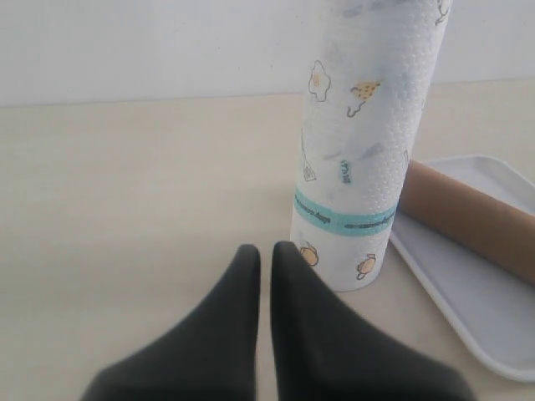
Moving forward 80 mm along where it's aimed, does the hand stay short of the paper towel roll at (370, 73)? Answer yes or no.
Yes
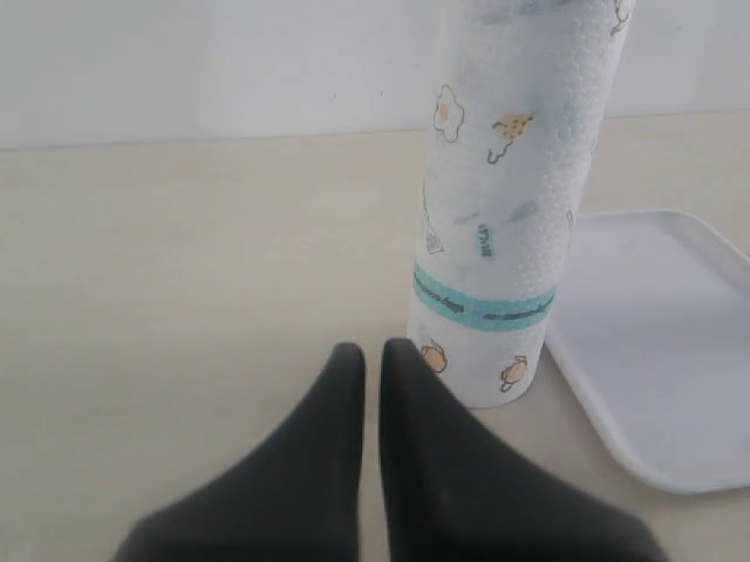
Moving forward 100 mm along where it's aimed, does the hand stay short of the glossy white tray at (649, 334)? Answer yes or no.
Yes
